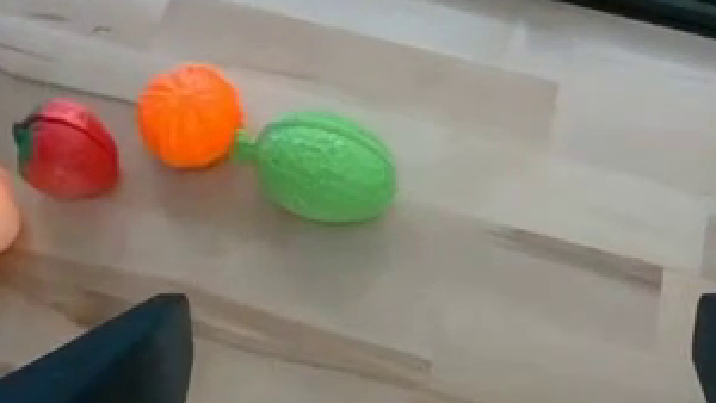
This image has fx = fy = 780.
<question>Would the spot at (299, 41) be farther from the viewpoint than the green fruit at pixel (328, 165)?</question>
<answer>Yes.</answer>
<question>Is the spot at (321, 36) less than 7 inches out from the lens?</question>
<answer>No.</answer>
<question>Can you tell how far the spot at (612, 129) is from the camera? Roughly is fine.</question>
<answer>About 41 centimeters.</answer>
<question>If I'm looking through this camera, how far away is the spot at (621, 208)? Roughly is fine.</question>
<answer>About 39 centimeters.</answer>
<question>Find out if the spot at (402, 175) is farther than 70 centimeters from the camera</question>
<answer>No.</answer>
